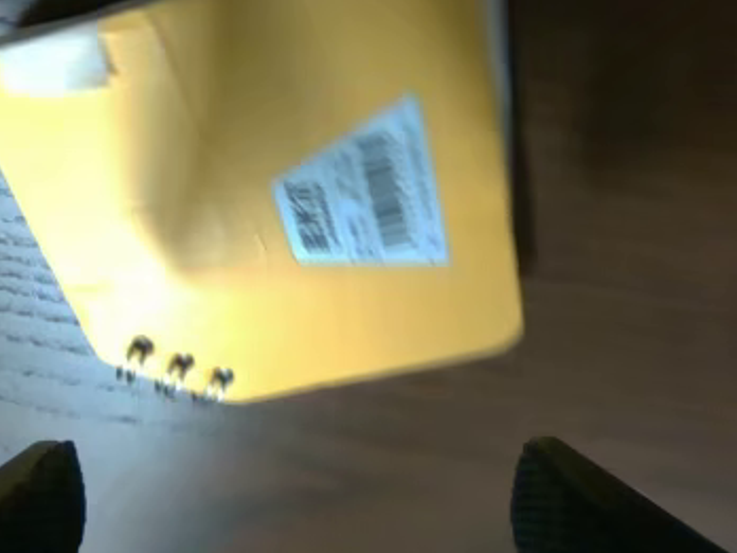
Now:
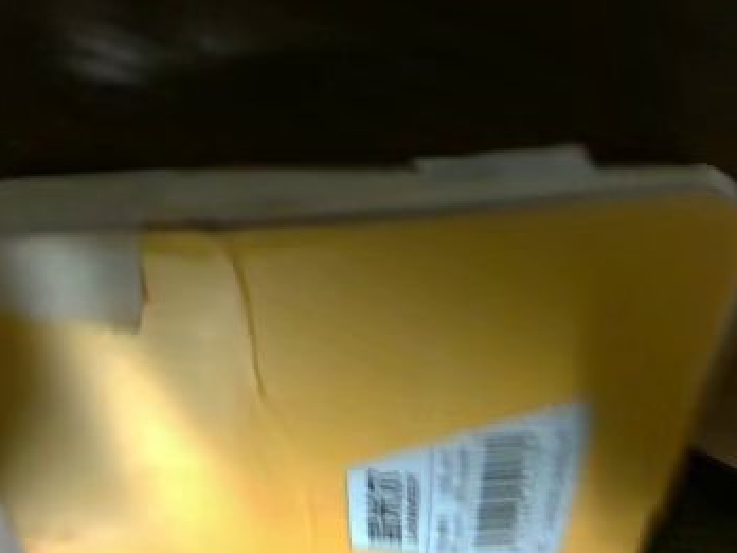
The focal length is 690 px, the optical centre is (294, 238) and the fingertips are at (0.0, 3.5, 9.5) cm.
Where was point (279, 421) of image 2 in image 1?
[215, 149]
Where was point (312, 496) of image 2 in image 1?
[253, 214]
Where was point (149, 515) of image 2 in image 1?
[142, 255]
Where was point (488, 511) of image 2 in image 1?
[381, 209]
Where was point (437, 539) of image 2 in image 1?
[354, 243]
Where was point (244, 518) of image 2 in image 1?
[212, 243]
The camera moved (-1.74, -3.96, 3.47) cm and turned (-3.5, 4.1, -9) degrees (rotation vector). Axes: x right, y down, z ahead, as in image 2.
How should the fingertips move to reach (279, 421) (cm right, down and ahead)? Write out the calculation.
Match in image 1: (215, 149)
Lens distortion: small
Corrected for the turn = (215, 149) rotated by (3.5, -4.1, 9) degrees = (182, 89)
Shift in y = 89 - 421 = -332 px
Pixels from centre = 89 - 238 = -149 px
Depth = (focal length * move down - pixels from centre * move ahead) / shift = (690 * (-3.96) - (-149) * 3.47) / (-332) = (-2732.4 - (-517.03)) / (-332) = -2215.37 / (-332) = 6.7 cm
Right of the camera = (x - centre x) * depth / focal length = (279 - 294) * 6.7 / 690 = -0.1 cm
Down from the camera = (y - centre y) * depth / focal length = (421 - 238) * 6.7 / 690 = 1.8 cm
Offset = (right, down, depth) - fingertips = (-0.1, 1.8, 6.7) - (0.0, 3.5, 9.5) = (-0.1, -1.7, -2.8) cm
Between the fingers? no
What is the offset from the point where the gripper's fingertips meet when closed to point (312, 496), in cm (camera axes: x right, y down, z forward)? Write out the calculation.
Match in image 1: (253, 214)
Lens distortion: small
Corrected for the turn = (253, 214) rotated by (3.5, -4.1, 9) degrees = (211, 161)
Shift in y = 161 - 496 = -335 px
Pixels from centre = 161 - 238 = -77 px
Depth = (focal length * move down - pixels from centre * move ahead) / shift = (690 * (-3.96) - (-77) * 3.47) / (-335) = (-2732.4 - (-267.19)) / (-335) = -2465.21 / (-335) = 7.4 cm
Right of the camera = (x - centre x) * depth / focal length = (312 - 294) * 7.4 / 690 = 0.2 cm
Down from the camera = (y - centre y) * depth / focal length = (496 - 238) * 7.4 / 690 = 2.8 cm
Offset = (right, down, depth) - fingertips = (0.2, 2.8, 7.4) - (0.0, 3.5, 9.5) = (0.2, -0.7, -2.1) cm
Between the fingers? maybe
